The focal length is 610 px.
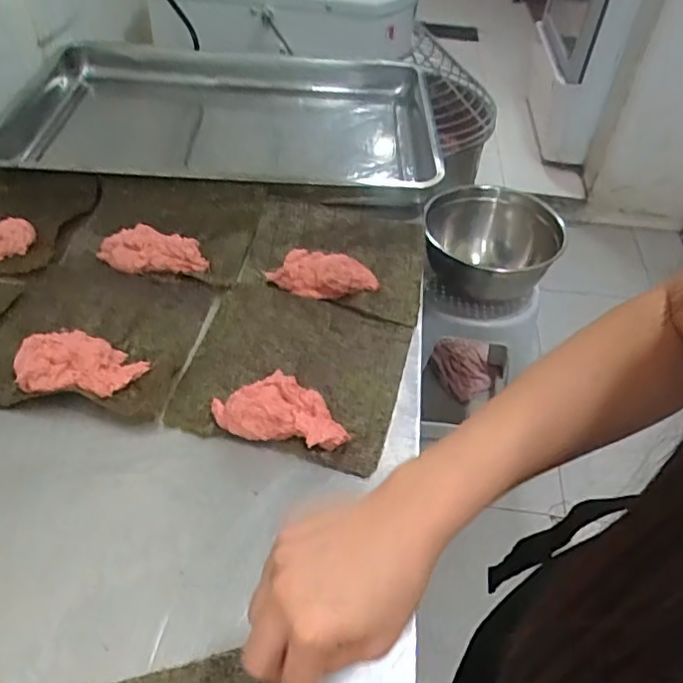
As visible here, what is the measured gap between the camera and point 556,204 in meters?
2.030

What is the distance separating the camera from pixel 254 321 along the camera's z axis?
62.7 cm

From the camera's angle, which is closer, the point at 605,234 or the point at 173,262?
the point at 173,262

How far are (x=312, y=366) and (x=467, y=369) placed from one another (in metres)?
1.137

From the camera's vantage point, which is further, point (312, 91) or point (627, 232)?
point (627, 232)

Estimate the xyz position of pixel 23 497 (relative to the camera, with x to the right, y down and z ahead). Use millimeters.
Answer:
(-250, 123, 478)

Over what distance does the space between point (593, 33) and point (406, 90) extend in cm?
115.9

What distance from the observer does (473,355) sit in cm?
169.5

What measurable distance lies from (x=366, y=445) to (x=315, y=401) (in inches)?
2.34

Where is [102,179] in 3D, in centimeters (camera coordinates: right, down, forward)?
(-29.2, -19.7, 74.1)

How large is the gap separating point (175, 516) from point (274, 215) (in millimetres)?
395

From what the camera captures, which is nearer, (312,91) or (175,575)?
(175,575)

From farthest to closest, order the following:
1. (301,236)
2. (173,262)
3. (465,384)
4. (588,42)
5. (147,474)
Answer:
(588,42) > (465,384) > (301,236) > (173,262) > (147,474)

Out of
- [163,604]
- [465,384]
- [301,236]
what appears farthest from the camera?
[465,384]

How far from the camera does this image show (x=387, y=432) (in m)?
0.543

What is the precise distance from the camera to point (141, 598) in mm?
435

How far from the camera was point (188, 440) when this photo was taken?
525 mm

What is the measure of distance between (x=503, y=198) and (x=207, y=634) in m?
1.035

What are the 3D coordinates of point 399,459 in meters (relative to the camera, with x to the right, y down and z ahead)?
(0.051, 0.103, 0.529)

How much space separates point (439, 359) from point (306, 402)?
1184mm

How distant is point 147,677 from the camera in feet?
1.303

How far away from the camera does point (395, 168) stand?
0.869 meters

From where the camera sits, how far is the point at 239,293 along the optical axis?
0.641m
